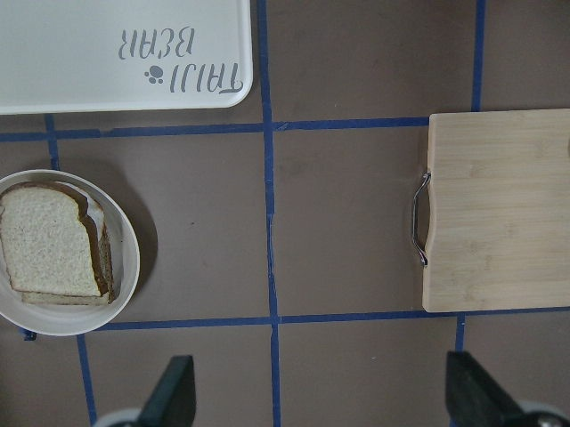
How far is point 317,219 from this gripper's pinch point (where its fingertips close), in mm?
339

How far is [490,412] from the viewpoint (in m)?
0.114

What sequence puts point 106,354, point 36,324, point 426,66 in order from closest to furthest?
point 426,66 < point 36,324 < point 106,354

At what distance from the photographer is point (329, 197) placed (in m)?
0.488

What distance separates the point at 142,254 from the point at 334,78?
1.010ft

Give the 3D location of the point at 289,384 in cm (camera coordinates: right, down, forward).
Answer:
(-0.1, 22.9, 54.1)

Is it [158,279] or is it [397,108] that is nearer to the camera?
[397,108]

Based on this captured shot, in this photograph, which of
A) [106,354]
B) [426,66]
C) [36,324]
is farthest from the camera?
[106,354]

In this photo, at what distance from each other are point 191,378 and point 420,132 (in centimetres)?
40.8

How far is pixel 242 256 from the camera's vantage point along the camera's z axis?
50.3 cm

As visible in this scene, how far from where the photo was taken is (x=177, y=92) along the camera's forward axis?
0.459 meters

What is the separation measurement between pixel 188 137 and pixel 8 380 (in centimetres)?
40.1

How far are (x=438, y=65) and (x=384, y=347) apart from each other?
350 millimetres

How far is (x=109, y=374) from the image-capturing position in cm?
53.5

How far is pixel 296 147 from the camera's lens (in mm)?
475

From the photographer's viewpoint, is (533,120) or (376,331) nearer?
(533,120)

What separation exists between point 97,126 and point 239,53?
0.181 metres

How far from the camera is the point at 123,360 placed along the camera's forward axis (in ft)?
1.741

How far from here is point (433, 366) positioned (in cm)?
53.9

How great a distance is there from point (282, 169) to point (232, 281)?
152 millimetres

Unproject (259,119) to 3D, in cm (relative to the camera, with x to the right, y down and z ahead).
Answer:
(-3.5, -10.4, 46.8)

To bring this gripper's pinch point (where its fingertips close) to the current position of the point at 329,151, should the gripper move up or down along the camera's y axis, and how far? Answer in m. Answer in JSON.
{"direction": "up", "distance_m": 0.129}

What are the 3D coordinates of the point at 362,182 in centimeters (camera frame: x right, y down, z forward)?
(8.6, -3.3, 48.5)

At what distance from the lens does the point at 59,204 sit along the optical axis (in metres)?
0.434

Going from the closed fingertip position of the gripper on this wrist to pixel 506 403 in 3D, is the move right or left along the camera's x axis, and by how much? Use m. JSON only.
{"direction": "right", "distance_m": 0.048}

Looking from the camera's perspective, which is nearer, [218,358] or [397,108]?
[397,108]

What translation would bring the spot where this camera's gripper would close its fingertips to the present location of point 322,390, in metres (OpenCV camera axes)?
(0.032, 0.179, 0.384)
